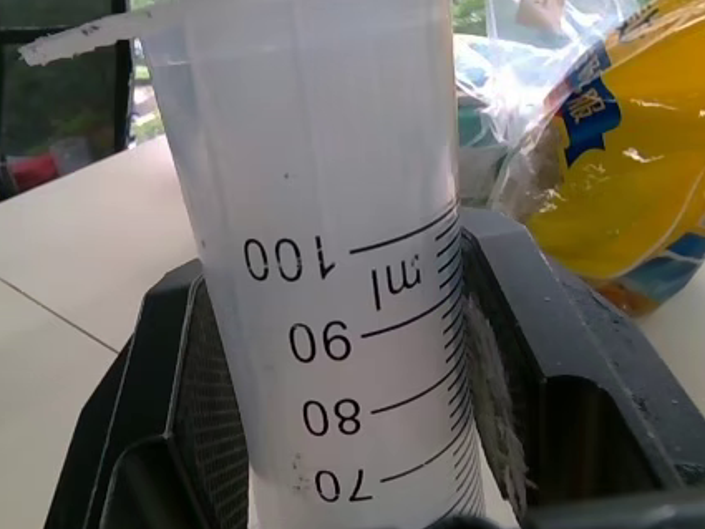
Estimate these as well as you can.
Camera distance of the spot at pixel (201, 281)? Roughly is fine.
86 mm
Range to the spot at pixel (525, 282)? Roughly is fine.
74 mm
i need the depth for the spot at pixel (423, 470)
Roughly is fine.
83 mm
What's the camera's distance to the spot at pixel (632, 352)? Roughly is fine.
67 mm
